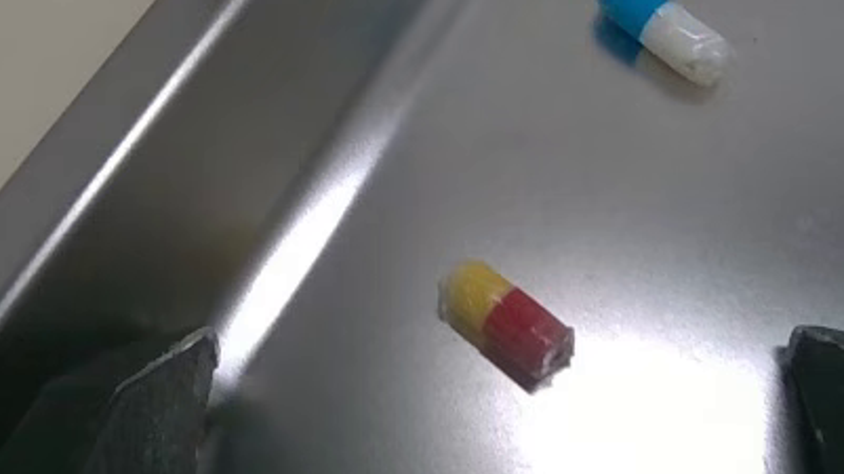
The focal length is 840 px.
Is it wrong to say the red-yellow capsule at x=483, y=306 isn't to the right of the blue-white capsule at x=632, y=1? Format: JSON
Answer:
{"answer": "no"}
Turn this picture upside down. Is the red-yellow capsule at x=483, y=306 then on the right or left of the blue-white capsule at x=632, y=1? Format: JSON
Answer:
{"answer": "right"}
